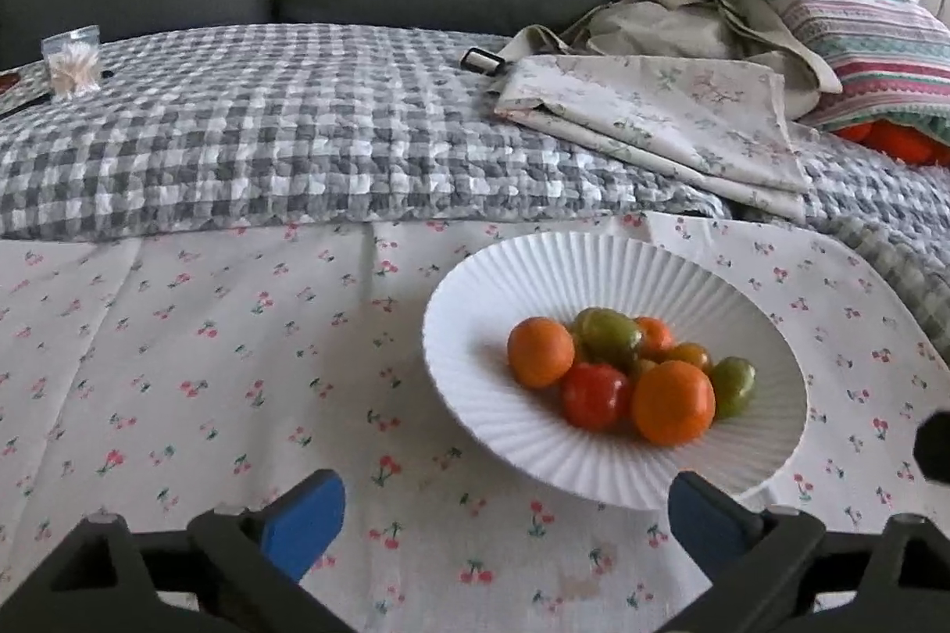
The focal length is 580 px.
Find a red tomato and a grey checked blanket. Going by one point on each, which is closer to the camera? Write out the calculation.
Red tomato: pixel (594, 389), depth ≈ 28.8 cm
Grey checked blanket: pixel (264, 124), depth ≈ 42.6 cm
Compare the depths: 28.8 < 42.6
Answer: red tomato
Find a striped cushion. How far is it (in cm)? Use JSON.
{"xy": [902, 68], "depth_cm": 53.8}
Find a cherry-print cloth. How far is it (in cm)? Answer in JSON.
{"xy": [164, 378], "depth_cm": 29.9}
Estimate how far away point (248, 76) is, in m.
0.51
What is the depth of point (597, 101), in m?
0.53
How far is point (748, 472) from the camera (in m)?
0.25
